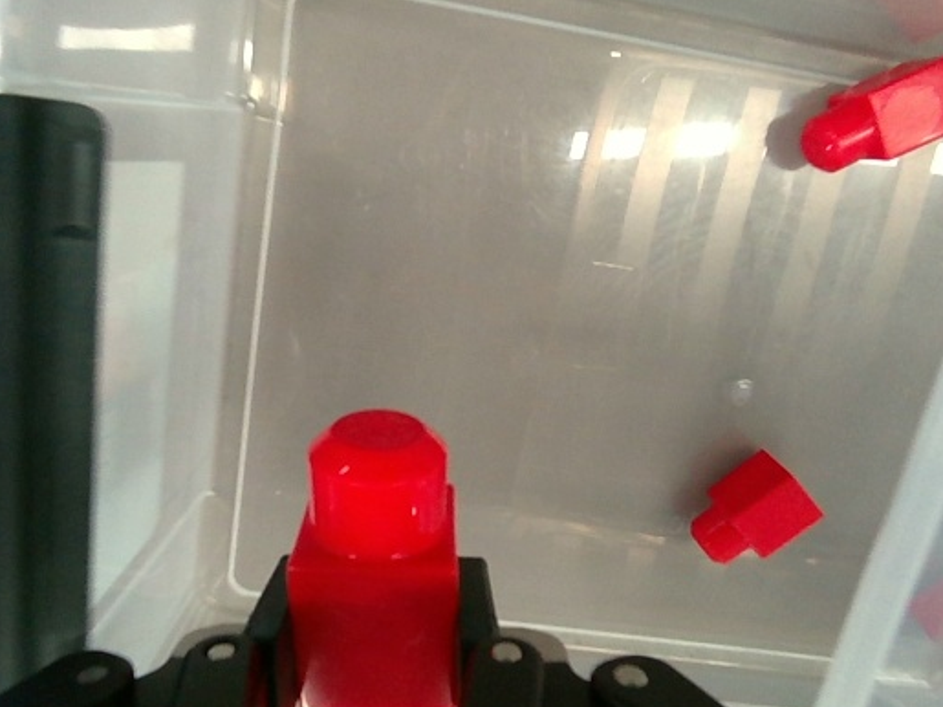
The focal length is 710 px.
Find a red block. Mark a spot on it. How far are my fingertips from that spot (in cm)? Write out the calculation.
Where the fingertips would meet: at (380, 626), depth ≈ 16.4 cm
Red block: at (374, 572), depth ≈ 12.9 cm
Forward = object depth − fingertip depth = 12.9 − 16.4 = -3.5 cm
Right of the fingertips ≈ 0.1 cm
Down from the fingertips ≈ -2.3 cm
Total distance = √(forward² + right² + down²) = √((-3.5)² + 0.1² + (-2.3)²) = 4.2 cm
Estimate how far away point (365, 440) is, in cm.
13.5
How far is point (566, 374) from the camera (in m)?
0.35
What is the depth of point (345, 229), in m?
0.33
